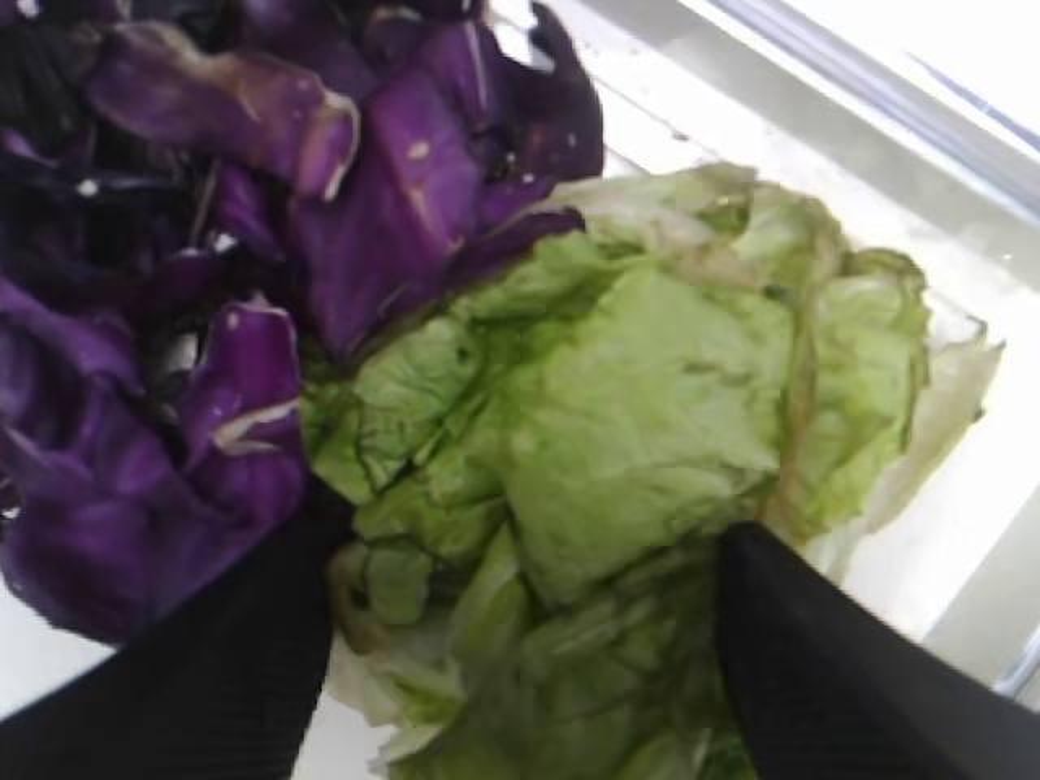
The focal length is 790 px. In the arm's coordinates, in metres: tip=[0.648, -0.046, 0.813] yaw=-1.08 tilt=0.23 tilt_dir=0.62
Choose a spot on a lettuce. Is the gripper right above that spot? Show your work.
Lettuce: at (618, 423)
Going straight down, the gripper lands at: (523, 584)
Offset right in the image ≈ 0.012 m
Offset up in the image ≈ 0.027 m
Image right, in the arm's axes = (cos(yaw), sin(yaw)) = (cos(-1.08), sin(-1.08)) = (0.471, -0.882)
Image up, in the arm's axes = (-sin(yaw), cos(yaw)) = (0.882, 0.471)
Move = offset right · image right + offset up · image up = 0.012 · (0.471, -0.882) + 0.027 · (0.882, 0.471) = (0.029, 0.002) m
Goal = tip + move = (0.648, -0.046) + (0.029, 0.002) = (0.677, -0.044) m
Distance to move = √(0.029² + 0.002²) = 0.029 m
Lined up (within 0.02 m)? 0.029 ≥ 0.02, so no
